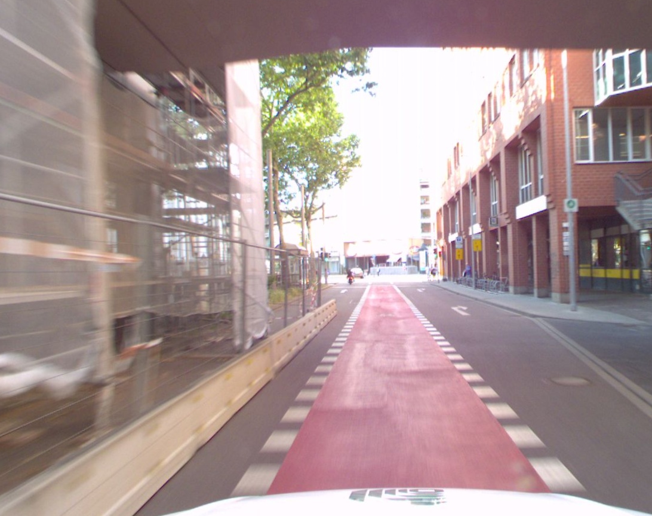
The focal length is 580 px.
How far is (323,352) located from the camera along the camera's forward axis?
11.0 meters

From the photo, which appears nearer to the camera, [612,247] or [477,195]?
[612,247]

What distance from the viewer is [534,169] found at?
25.2m

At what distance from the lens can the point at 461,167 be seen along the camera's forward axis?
43899 mm

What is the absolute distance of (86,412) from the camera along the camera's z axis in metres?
7.00

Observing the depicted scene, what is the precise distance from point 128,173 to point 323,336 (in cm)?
640

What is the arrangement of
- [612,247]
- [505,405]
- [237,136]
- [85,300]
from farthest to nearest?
[612,247], [237,136], [505,405], [85,300]

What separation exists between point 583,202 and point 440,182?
1514 inches

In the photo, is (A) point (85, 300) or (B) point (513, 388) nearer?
(A) point (85, 300)

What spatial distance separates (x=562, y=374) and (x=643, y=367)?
4.36ft

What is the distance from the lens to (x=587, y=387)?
6962mm

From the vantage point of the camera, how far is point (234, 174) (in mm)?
11097

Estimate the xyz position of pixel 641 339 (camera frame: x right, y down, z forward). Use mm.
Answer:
(6393, 1626, 11011)

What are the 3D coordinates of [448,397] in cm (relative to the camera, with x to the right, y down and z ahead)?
(150, 166, 681)

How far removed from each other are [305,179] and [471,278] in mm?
16871

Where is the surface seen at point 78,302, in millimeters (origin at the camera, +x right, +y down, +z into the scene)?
(-2205, 406, 5543)

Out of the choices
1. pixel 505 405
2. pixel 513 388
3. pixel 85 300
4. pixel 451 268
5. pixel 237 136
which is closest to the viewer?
pixel 85 300

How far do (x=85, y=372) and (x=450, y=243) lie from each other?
175 feet

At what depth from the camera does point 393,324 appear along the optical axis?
16.3 meters

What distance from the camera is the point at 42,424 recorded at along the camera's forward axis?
6.43 metres

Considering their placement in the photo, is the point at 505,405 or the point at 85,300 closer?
the point at 85,300

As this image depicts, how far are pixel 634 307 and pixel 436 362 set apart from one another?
1053cm

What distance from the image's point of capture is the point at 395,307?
23.6m
